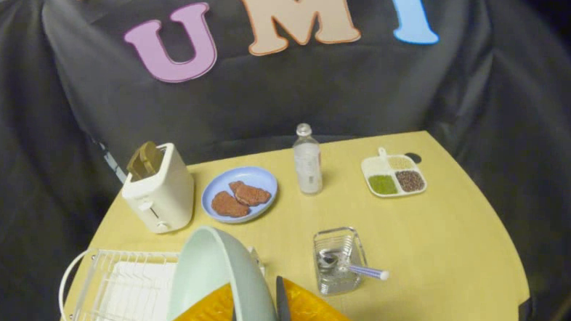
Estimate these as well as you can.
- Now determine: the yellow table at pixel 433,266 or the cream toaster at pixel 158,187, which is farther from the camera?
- The cream toaster
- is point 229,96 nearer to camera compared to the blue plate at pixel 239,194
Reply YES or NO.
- NO
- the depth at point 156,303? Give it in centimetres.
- 34.3 cm
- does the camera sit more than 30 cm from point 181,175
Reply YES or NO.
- YES
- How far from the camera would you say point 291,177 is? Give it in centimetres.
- 64.1 cm
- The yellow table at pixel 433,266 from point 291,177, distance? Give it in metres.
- 0.436 m
